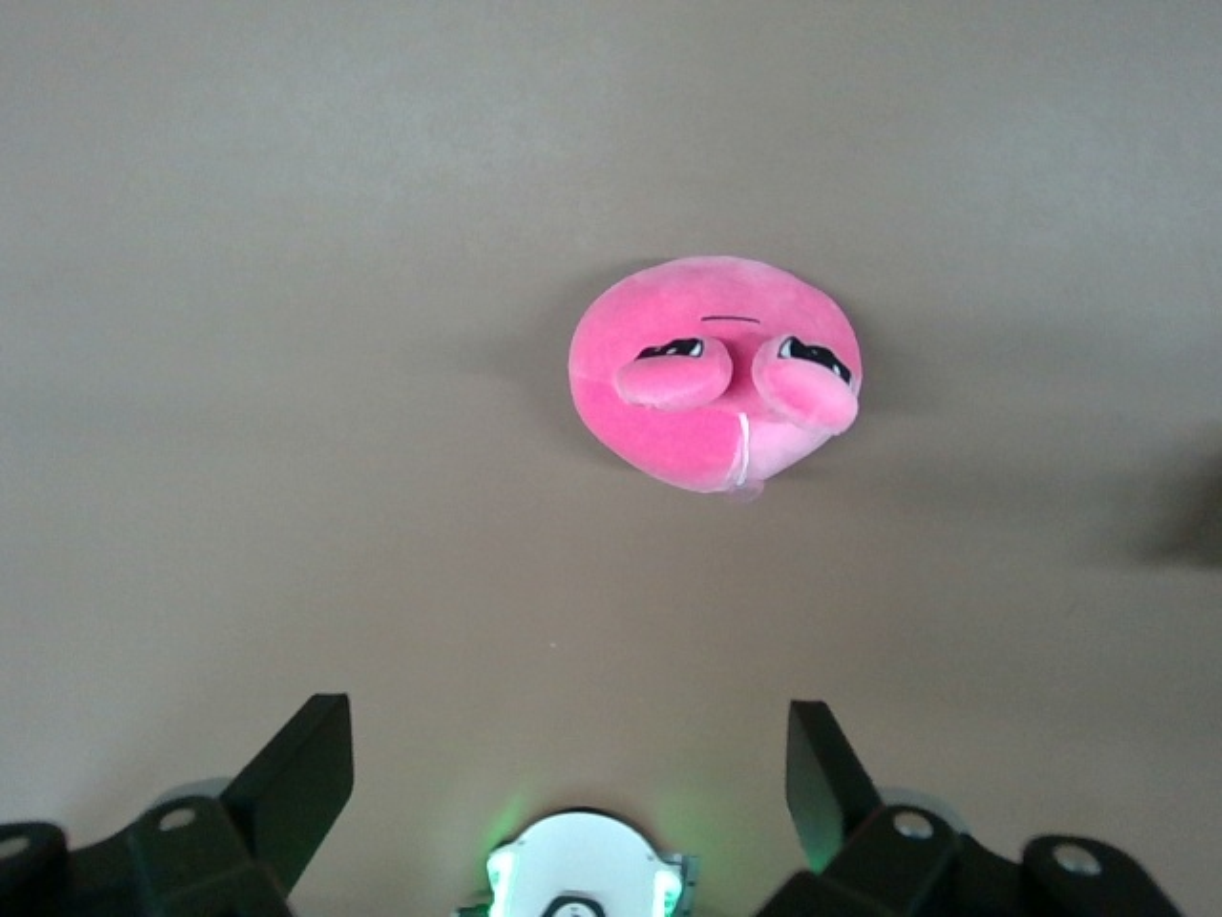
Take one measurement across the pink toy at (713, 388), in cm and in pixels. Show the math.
True span ≈ 14.6 cm
Edge pixels: (710, 492), (719, 257)
Span in the image = √((719 − 710)² + (492 − 257)²) = 235 px
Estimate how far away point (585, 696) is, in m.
0.644
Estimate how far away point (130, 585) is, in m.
0.650
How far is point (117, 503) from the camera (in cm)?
62.5
